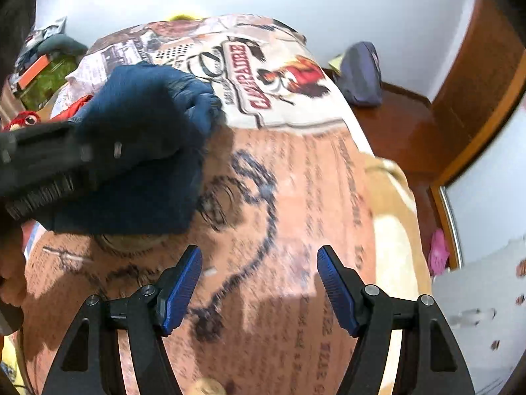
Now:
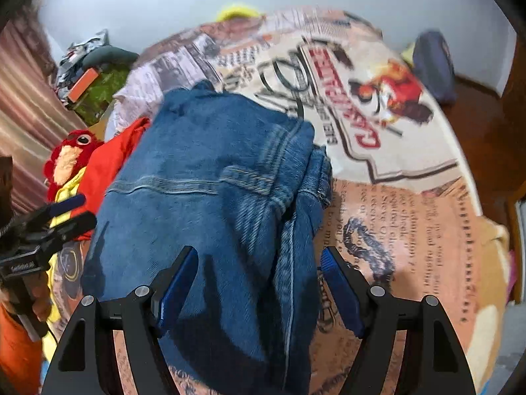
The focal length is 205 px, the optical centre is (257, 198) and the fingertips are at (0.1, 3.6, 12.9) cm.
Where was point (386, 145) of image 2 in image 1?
[276, 107]
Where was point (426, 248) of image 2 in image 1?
[304, 167]
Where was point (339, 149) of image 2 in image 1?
[234, 108]
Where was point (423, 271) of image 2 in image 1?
[303, 183]
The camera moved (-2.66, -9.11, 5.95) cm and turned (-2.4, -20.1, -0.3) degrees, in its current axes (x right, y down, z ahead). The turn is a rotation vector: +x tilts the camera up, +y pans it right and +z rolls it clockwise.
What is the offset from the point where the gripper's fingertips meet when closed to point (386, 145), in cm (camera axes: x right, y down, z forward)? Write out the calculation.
In image 1: (276, 107)
Lens distortion: large, but it mostly cancels out here
Without the rotation = (276, 107) rotated by (2.4, 20.1, 0.3) degrees = (356, 87)
Disparity in y = 87 − 145 = -58 px
Pixels from centre = 87 − 198 = -111 px
Depth = (focal length × move down − pixels from centre × move ahead) / disparity = (205 × (-9.11) − (-111) × 5.95) / (-58) = (-1867.55 − (-660.45)) / (-58) = -1207.1 / (-58) = 20.8 cm
Right of the camera ≈ 15.6 cm
Down from the camera ≈ -6.4 cm
Offset = (right, down, depth) − fingertips = (15.6, -6.4, 20.8) − (0.1, 3.6, 12.9) = (15.5, -10.0, 7.9) cm
Between the fingers? no
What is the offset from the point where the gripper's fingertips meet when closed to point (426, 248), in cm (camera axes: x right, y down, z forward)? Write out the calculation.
In image 1: (304, 167)
Lens distortion: too large to triangulate
Estimated depth ≈ 13.9 cm
Right of the camera ≈ 15.8 cm
Down from the camera ≈ 4.7 cm
Offset = (right, down, depth) − fingertips = (15.8, 4.7, 13.9) − (0.1, 3.6, 12.9) = (15.7, 1.1, 1.0) cm
Between the fingers? no
